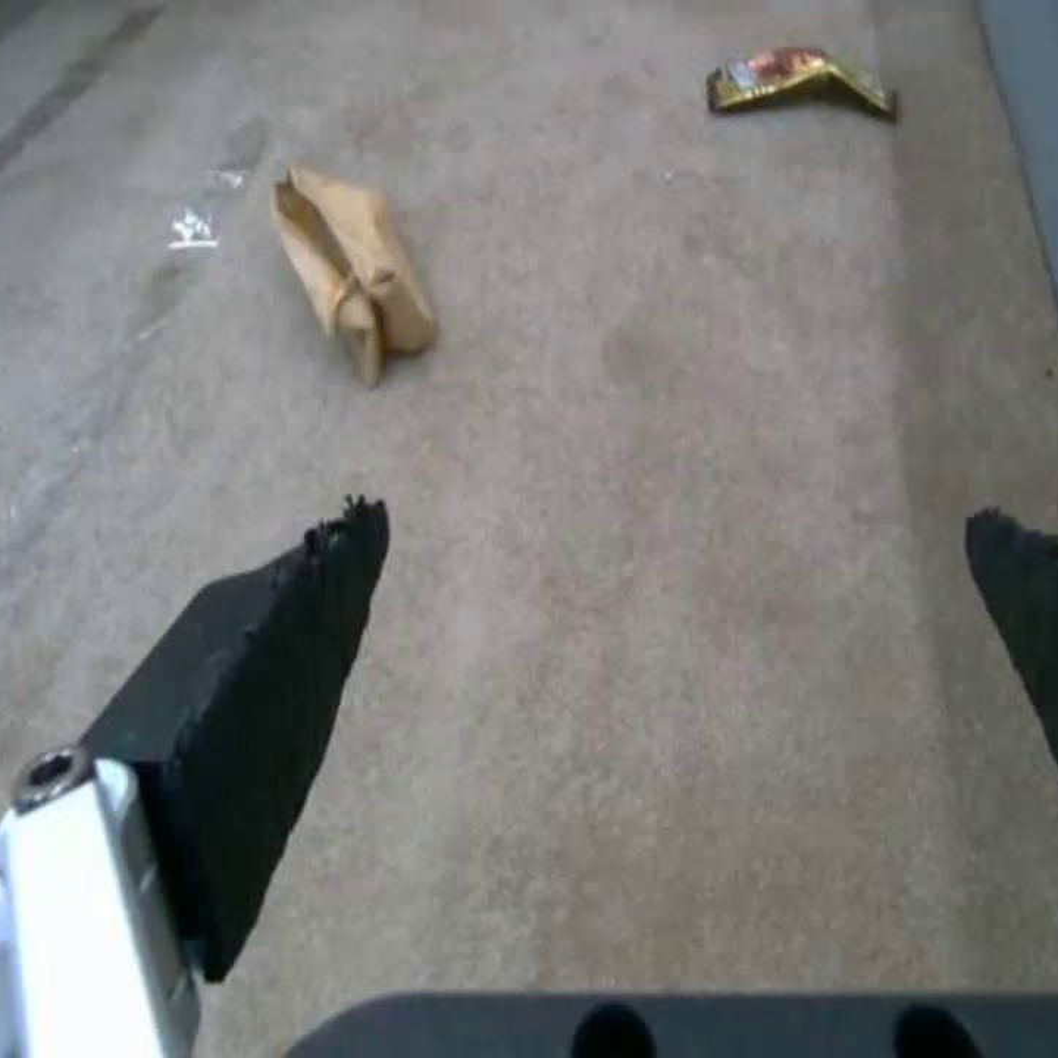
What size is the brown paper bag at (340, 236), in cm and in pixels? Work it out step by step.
True size ≈ 16.1 cm
Edge pixels: (307, 169), (398, 355)
Size in the image = √((398 − 307)² + (355 − 169)²) = 207 px
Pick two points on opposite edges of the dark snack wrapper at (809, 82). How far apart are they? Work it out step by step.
True size ≈ 17.3 cm
Edge pixels: (709, 79), (875, 84)
Size in the image = √((875 − 709)² + (84 − 79)²) = 166 px
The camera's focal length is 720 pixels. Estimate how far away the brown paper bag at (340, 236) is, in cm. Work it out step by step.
Distance from the camera = focal length × true size ÷ size in the image = 720 × 16.1 ÷ 207 = 56.0 cm
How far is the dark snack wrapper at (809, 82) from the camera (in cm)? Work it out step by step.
Distance from the camera = focal length × true size ÷ size in the image = 720 × 17.3 ÷ 166 = 75.0 cm
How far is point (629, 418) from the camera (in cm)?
53.3
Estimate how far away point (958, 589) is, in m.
0.441
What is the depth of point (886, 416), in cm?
51.9
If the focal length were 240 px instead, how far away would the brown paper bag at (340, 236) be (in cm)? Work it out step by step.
Distance from the camera = focal length × true size ÷ size in the image = 240 × 16.1 ÷ 207 = 18.7 cm
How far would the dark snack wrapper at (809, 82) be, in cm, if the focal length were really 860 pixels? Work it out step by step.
Distance from the camera = focal length × true size ÷ size in the image = 860 × 17.3 ÷ 166 = 89.6 cm
